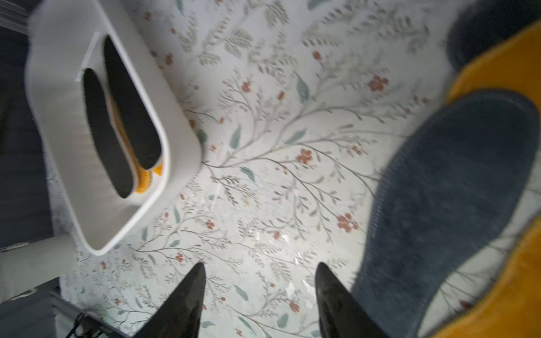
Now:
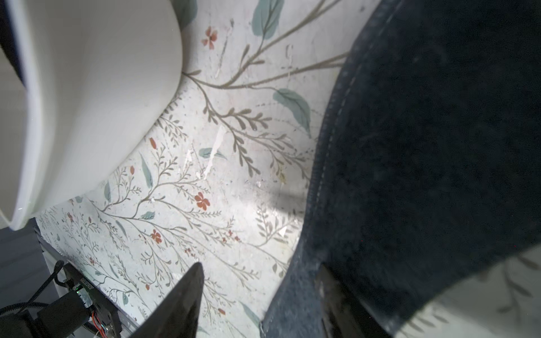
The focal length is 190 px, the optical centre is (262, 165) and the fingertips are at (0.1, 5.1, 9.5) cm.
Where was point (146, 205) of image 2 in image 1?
[174, 236]
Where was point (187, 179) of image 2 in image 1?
[202, 214]
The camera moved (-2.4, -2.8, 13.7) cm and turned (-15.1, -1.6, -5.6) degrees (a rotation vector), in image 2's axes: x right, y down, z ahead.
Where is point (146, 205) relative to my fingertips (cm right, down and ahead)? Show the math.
Match in image 1: (174, 236)
Lens distortion: small
Without the rotation = (174, 236) rotated by (15.1, 1.6, 5.6) degrees = (181, 175)
Disparity in x = 181 - 146 = 35 px
Pixels from centre = 181 - 262 = -81 px
Depth = (focal length * move right - pixels from centre * move ahead) / disparity = (190 * (-2.4) - (-81) * 13.7) / 35 = (-456 - (-1109.7)) / 35 = 653.7 / 35 = 18.7 cm
Right of the camera ≈ -11.4 cm
Down from the camera ≈ 3.6 cm
Offset = (right, down, depth) - fingertips = (-11.4, 3.6, 18.7) - (0.1, 5.1, 9.5) = (-11.5, -1.5, 9.2) cm
Between the fingers? no
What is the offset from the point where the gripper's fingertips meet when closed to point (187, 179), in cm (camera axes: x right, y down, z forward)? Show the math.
Match in image 1: (202, 214)
Lens distortion: small, but non-square pixels can throw off triangulation
Depth by eye ≈ 14.7 cm
Right of the camera = (x - centre x) * depth / focal length = (187 - 262) * 14.7 / 190 = -5.8 cm
Down from the camera = (y - centre y) * depth / focal length = (179 - 165) * 14.7 / 190 = 1.1 cm
Offset = (right, down, depth) - fingertips = (-5.8, 1.1, 14.7) - (0.1, 5.1, 9.5) = (-5.9, -4.0, 5.2) cm
Between the fingers? no
